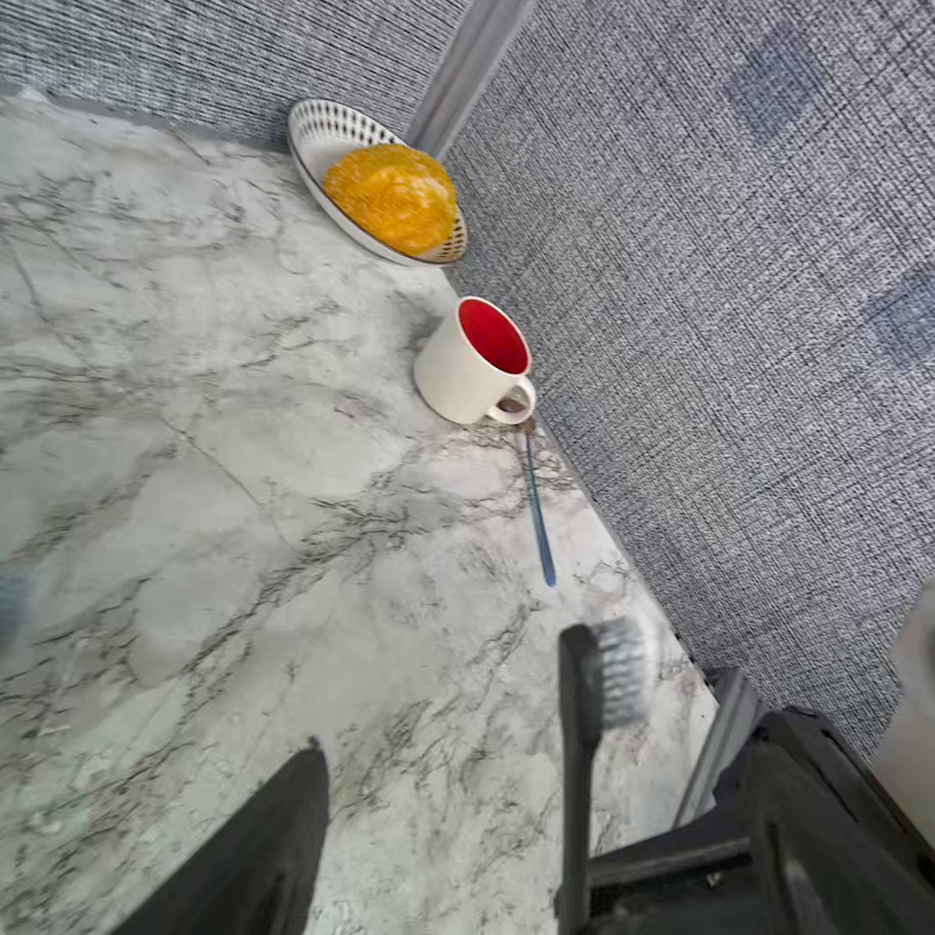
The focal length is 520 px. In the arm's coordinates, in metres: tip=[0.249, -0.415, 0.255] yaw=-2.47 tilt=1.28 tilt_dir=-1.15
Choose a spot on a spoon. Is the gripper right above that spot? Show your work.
Spoon: at (534, 501)
Going straight down, the gripper lands at: (181, 885)
Offset right in the picture ≈ 0.200 m
Offset up in the picture ≈ 0.300 m
Picture right, in the arm's axes = (cos(yaw), sin(yaw)) = (cos(-2.47), sin(-2.47)) = (-0.783, -0.622)
Picture up, in the arm's axes = (-sin(yaw), cos(yaw)) = (0.622, -0.783)
Move = offset right · picture right + offset up · picture up = 0.200 · (-0.783, -0.622) + 0.300 · (0.622, -0.783) = (0.030, -0.359) m
Target = tip + move = (0.249, -0.415) + (0.030, -0.359) = (0.279, -0.774) m
Length of the move = √(0.030² + (-0.359)²) = 0.360 m
Lined up (within 0.02 m)? 0.360 ≥ 0.02, so no
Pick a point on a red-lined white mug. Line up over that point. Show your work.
Red-lined white mug: at (461, 379)
Going straight down, the gripper lands at: (181, 885)
Offset right in the picture ≈ 0.076 m
Offset up in the picture ≈ 0.335 m
Picture right, in the arm's axes = (cos(yaw), sin(yaw)) = (cos(-2.47), sin(-2.47)) = (-0.783, -0.622)
Picture up, in the arm's axes = (-sin(yaw), cos(yaw)) = (0.622, -0.783)
Move = offset right · picture right + offset up · picture up = 0.076 · (-0.783, -0.622) + 0.335 · (0.622, -0.783) = (0.149, -0.310) m
Target = tip + move = (0.249, -0.415) + (0.149, -0.310) = (0.398, -0.725) m
Length of the move = √(0.149² + (-0.310)²) = 0.344 m
Lined up before the move (within 0.02 m)? 0.344 ≥ 0.02, so no
